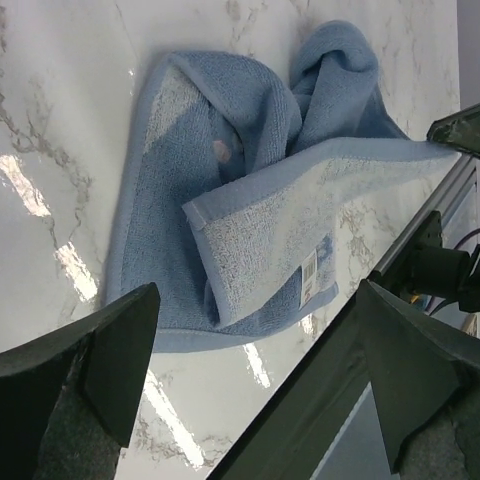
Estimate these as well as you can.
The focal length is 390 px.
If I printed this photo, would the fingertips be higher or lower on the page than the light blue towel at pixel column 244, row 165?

Lower

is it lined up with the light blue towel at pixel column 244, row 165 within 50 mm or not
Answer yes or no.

Yes

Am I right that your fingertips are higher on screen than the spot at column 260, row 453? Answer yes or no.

Yes

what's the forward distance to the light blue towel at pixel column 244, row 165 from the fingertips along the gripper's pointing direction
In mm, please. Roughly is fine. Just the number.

119

